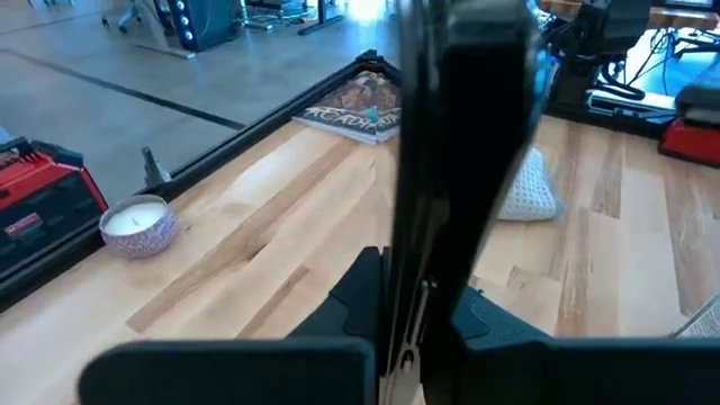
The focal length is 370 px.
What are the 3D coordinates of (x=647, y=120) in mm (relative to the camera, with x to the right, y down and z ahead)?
(407, -121, 516)

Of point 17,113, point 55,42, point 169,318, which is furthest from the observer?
point 55,42

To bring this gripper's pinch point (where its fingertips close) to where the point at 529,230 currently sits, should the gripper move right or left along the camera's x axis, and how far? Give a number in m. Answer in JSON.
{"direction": "right", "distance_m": 0.164}

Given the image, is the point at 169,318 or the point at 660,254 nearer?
the point at 169,318

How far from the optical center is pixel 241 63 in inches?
120.90

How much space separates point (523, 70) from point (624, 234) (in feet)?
1.378

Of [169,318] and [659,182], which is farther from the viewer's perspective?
[659,182]

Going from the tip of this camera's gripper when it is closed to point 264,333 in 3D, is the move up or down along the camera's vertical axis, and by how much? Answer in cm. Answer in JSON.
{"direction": "down", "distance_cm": 8.3}

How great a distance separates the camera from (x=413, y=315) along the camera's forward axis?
66 mm

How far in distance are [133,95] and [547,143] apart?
2.939 meters

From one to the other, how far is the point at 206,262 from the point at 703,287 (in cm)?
45.6

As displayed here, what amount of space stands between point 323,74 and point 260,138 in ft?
8.335

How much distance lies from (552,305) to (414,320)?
296mm

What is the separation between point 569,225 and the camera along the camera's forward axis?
0.384 meters

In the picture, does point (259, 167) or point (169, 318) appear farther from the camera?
point (259, 167)

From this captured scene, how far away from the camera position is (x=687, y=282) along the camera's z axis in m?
0.329

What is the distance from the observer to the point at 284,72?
2.913 metres

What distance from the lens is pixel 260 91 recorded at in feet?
8.647

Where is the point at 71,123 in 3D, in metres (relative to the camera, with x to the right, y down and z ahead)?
(-1.855, -0.526, 2.296)

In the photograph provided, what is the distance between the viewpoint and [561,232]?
377mm

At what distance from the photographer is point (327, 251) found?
358 mm

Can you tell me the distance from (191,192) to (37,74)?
3.584 m

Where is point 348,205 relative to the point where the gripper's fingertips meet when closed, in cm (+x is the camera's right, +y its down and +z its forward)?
(-2.7, -2.0, 30.0)

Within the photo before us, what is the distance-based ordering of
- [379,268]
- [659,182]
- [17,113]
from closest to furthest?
1. [379,268]
2. [659,182]
3. [17,113]

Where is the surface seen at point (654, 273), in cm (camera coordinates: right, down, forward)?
(27.2, 6.4, 33.7)

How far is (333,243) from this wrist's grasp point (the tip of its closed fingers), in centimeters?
26.0

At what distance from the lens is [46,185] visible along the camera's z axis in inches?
49.28
